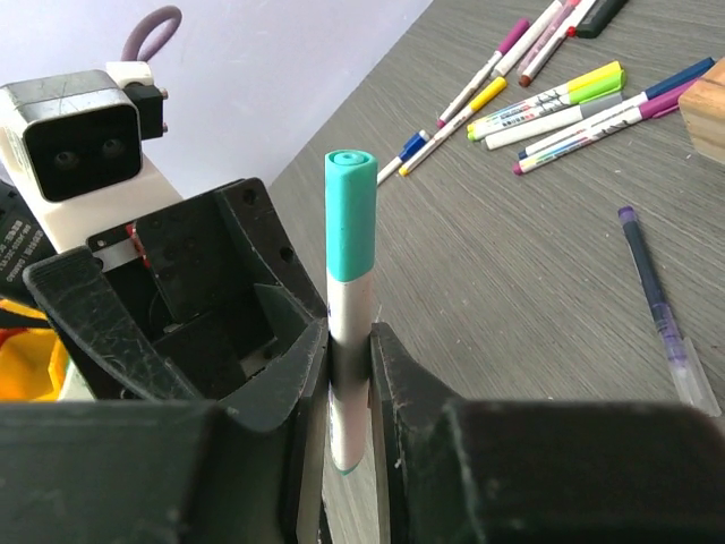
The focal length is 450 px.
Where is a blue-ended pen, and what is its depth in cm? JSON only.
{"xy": [351, 170], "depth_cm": 9.7}
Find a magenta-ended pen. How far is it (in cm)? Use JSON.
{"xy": [522, 25], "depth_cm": 47.1}
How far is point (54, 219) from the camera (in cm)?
18.2
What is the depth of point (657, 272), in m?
0.273
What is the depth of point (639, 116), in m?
0.324
